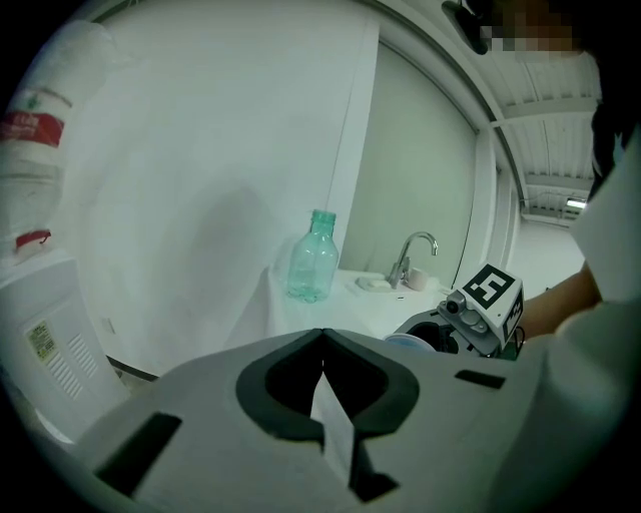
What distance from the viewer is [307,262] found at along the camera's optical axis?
0.379 meters

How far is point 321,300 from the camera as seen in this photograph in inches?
16.36

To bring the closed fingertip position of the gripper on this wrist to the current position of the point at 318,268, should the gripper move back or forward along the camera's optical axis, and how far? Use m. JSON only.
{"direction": "forward", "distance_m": 0.280}

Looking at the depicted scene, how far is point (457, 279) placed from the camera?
1287 mm

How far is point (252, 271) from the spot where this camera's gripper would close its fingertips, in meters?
0.441

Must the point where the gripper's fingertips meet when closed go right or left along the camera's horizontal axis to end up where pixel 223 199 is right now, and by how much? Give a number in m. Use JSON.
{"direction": "left", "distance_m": 0.307}

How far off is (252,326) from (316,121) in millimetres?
788

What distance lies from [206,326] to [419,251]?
1.246 m

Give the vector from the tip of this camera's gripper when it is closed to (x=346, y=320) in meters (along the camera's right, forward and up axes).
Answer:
(0.054, 0.239, -0.105)

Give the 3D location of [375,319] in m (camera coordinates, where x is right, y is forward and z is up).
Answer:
(0.206, 0.529, -0.242)

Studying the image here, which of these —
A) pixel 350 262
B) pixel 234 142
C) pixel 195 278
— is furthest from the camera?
pixel 350 262

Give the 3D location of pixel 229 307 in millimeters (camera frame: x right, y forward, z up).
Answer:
(-328, 483, -188)

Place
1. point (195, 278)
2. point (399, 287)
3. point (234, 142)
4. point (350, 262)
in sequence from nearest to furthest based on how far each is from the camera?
1. point (234, 142)
2. point (195, 278)
3. point (399, 287)
4. point (350, 262)

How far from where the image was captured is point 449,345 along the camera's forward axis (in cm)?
14.1

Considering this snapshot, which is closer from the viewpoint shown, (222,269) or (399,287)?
(222,269)

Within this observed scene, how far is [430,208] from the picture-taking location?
892 millimetres

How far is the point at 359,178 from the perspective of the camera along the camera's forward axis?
26.50 inches

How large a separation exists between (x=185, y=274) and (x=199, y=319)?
18.3 cm

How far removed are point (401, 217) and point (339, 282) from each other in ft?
1.883

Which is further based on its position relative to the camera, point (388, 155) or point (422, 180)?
point (422, 180)

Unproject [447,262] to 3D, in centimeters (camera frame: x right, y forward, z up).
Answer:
(113.4, 112.1, -5.9)

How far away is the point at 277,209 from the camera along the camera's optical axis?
1.524 ft

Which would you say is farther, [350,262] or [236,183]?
[350,262]

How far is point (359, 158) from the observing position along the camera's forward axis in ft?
1.644

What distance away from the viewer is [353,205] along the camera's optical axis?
27.33 inches

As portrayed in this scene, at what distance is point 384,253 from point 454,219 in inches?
34.60

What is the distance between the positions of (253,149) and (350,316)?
0.569 m
